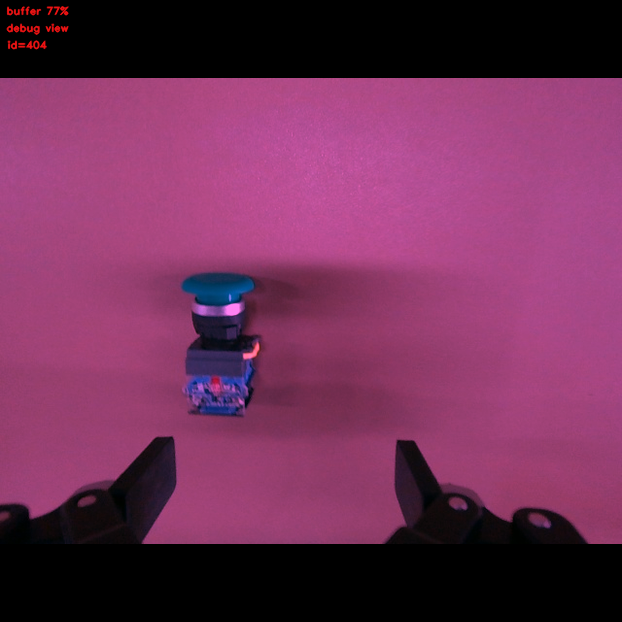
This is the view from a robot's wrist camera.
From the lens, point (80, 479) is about 0.259 meters away.
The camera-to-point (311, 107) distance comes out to 0.202 meters.
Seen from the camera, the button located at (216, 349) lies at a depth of 0.209 meters.
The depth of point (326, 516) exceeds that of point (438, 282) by 0.038 meters.
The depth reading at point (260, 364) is 0.236 meters.
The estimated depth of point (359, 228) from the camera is 0.215 meters.
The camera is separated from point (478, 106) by 0.199 meters.
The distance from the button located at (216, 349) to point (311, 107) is 0.141 meters.
